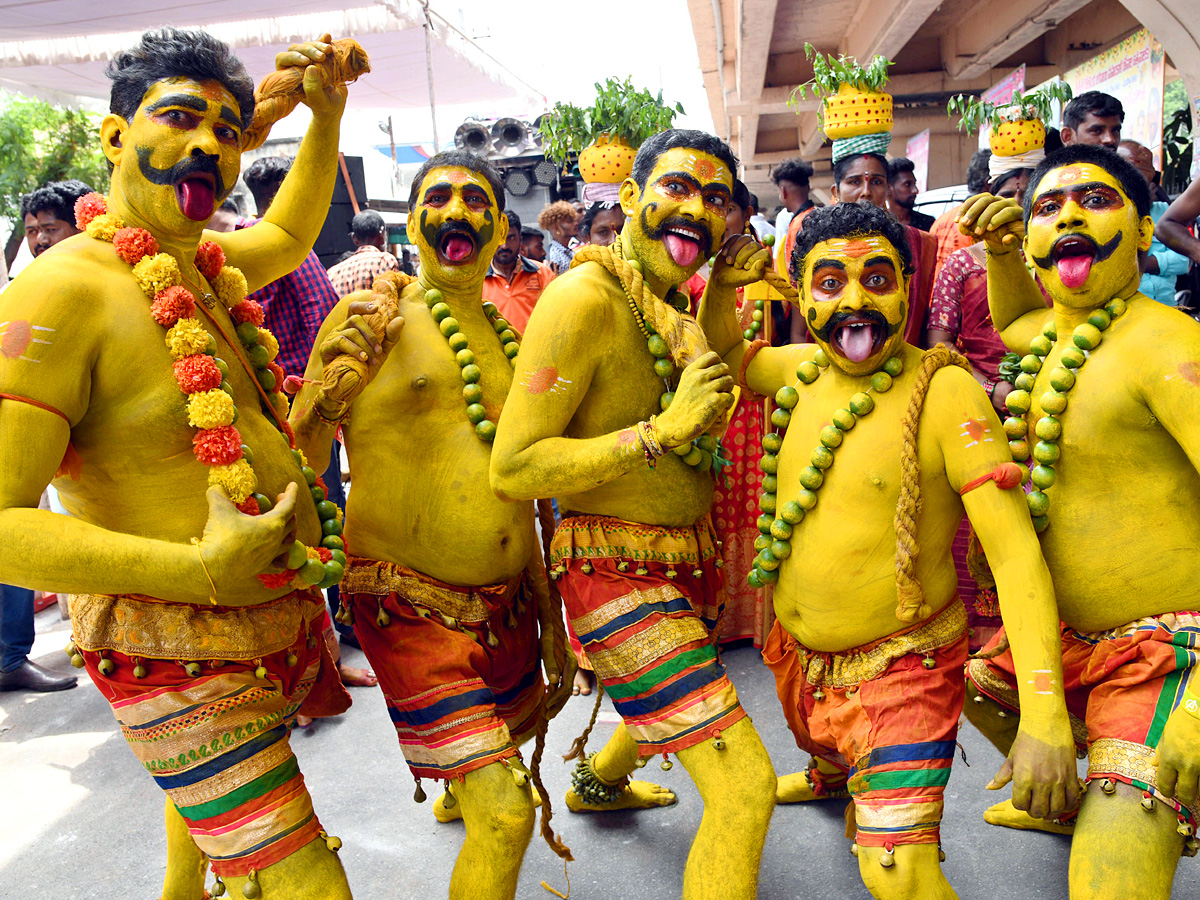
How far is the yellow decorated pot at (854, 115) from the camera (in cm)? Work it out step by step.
Opposite edges: (823, 113), (892, 112)
Actual size: about 29.3 cm
Apparent size = sqrt((892 - 823)^2 + (113 - 112)^2) = 69 px
Focal length: about 900 px
Depth = focal length * actual size / apparent size = 900 * 29.3 / 69 = 382.2 cm
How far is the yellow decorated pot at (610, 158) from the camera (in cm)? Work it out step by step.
Opposite edges: (578, 156), (635, 156)
Actual size: about 19.9 cm
Apparent size = 635 - 578 = 57 px
Depth = focal length * actual size / apparent size = 900 * 19.9 / 57 = 314.2 cm
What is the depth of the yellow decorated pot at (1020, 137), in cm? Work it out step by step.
Opposite edges: (989, 141), (1045, 133)
Actual size: about 23.7 cm
Apparent size = sqrt((1045 - 989)^2 + (141 - 133)^2) = 57 px
Depth = focal length * actual size / apparent size = 900 * 23.7 / 57 = 374.2 cm
